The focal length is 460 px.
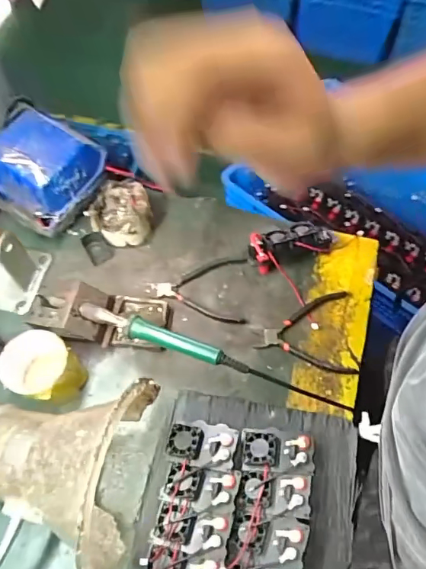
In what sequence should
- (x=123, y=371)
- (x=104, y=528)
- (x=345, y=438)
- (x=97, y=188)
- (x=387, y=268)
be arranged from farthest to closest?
(x=387, y=268), (x=97, y=188), (x=123, y=371), (x=345, y=438), (x=104, y=528)

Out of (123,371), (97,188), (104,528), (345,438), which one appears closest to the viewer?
(104,528)

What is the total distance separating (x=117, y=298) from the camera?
0.670 meters

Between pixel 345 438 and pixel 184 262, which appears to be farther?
pixel 184 262

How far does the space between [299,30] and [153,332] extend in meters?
1.709

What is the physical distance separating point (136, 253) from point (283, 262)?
22.7cm

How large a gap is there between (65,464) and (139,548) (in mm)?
178

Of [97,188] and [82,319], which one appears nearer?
[82,319]

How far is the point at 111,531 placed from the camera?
20.51 inches

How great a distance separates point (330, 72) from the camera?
2134 mm

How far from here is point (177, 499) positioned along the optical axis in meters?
0.540

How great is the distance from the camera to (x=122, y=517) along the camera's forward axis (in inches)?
21.72

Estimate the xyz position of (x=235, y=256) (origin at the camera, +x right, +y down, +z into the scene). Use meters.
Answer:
(0.036, -0.042, 0.725)

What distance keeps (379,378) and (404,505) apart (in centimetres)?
37.5

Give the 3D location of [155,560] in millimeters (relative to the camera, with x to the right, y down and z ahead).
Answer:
(-66, 316, 510)

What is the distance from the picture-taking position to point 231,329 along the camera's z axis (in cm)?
66.6

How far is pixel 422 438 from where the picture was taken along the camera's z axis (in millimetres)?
388

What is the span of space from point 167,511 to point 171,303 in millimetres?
282

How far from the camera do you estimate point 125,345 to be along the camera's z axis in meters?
0.653

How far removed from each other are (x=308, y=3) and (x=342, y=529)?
177.8 centimetres

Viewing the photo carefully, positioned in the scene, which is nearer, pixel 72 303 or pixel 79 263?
pixel 72 303

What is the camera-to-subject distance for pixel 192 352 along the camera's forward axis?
0.565 m

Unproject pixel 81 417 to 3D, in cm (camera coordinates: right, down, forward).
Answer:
(-13.8, 14.0, 48.6)
